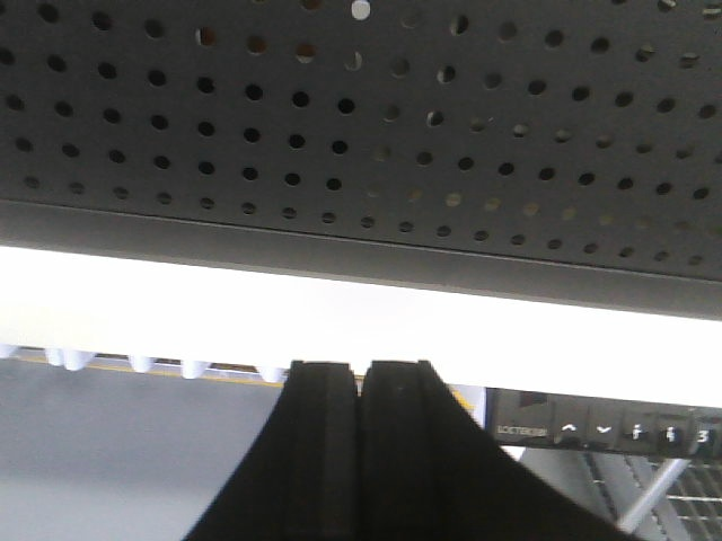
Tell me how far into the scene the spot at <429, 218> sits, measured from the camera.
23.7 centimetres or so.
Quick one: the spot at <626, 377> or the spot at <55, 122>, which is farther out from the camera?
The spot at <626, 377>, I'd say.
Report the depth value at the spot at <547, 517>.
Around 6.4 centimetres.
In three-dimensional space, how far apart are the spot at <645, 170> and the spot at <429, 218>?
Somewhere around 8.8 centimetres.
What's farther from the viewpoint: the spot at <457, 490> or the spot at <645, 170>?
The spot at <645, 170>, I'd say.
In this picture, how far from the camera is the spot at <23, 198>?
22.7 centimetres, roughly.
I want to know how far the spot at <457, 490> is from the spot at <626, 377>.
20.9 centimetres or so.
